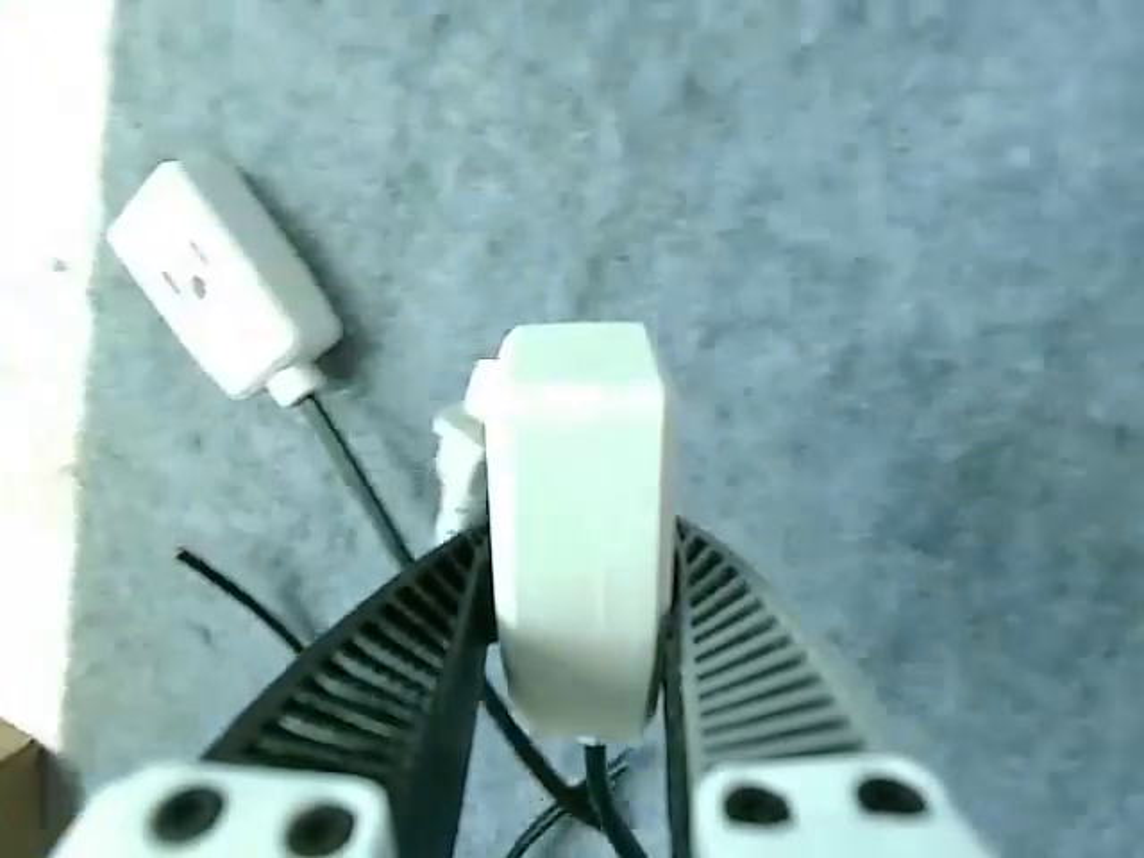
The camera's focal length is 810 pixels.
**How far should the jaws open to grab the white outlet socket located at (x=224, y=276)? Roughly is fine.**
It's about 3 centimeters across.

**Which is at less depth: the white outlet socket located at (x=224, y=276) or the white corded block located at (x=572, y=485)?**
The white corded block is the nearer one.

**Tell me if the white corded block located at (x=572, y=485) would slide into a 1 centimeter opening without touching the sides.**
No

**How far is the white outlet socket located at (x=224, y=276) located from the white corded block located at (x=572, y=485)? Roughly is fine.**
Close to 12 centimeters.

